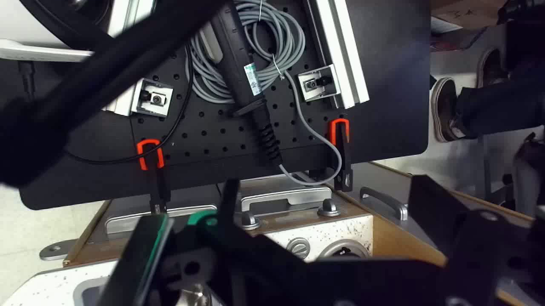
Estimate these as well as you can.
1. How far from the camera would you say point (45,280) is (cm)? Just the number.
54.0
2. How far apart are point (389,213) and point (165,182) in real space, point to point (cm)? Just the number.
48.6
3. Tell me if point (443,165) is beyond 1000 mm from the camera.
yes
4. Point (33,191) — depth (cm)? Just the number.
38.6
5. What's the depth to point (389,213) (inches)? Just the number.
26.7
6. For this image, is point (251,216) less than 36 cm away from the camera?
no
